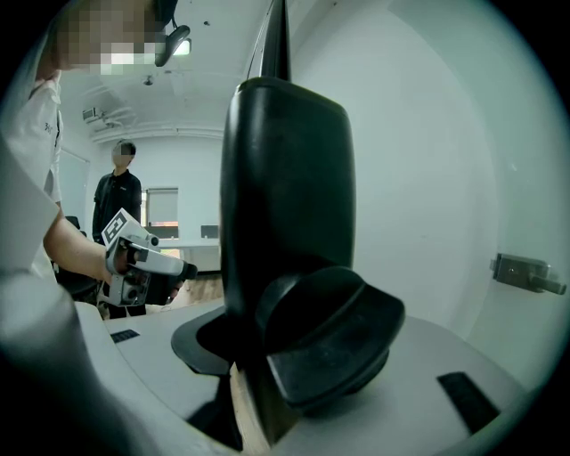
Range to the spot at pixel (x=400, y=280)?
38.7 centimetres

How far away from the viewer does the spot at pixel (x=374, y=227) sit?
48.0 centimetres

how far away is the spot at pixel (x=374, y=227) from the spot at pixel (x=197, y=295)
242.3 centimetres

Determine whether the spot at pixel (x=395, y=199) or the spot at pixel (x=360, y=156) is closer to the camera.
the spot at pixel (x=395, y=199)

Give me the range from the camera to the spot at pixel (x=212, y=235).
251.6 centimetres

